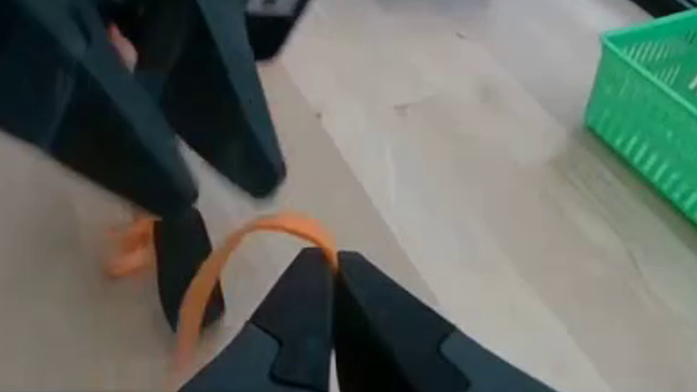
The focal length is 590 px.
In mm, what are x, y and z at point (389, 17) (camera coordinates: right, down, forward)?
(28, -127, 417)

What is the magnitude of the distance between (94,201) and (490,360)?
24.7 centimetres

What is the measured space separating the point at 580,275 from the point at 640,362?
0.147 ft

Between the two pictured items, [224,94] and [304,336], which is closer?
[304,336]

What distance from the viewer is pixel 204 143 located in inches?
5.92

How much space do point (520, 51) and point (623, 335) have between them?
211 mm

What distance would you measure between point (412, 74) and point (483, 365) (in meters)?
0.327

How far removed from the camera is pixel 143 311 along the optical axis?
242 mm

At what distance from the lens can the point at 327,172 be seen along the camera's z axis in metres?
0.312

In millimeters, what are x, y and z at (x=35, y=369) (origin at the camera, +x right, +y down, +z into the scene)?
(-123, 68, 218)

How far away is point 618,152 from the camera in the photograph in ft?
1.173

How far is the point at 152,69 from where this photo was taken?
0.166 meters

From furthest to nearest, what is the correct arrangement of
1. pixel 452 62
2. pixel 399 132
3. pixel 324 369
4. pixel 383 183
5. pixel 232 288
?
pixel 452 62 > pixel 399 132 > pixel 383 183 > pixel 232 288 > pixel 324 369

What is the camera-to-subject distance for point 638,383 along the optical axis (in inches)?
10.44

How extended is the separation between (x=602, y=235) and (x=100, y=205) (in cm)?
25.3

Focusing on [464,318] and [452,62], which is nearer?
[464,318]

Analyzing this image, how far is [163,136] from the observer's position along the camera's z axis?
115 mm

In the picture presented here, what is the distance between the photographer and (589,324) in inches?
11.02

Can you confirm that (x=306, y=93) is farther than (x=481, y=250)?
Yes

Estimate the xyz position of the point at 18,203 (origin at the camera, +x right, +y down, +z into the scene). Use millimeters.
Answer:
(-158, 4, 264)

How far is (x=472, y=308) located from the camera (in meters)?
0.275

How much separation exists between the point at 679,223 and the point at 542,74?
126 millimetres

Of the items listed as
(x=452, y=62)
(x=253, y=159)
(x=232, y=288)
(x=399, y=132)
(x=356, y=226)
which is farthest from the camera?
(x=452, y=62)
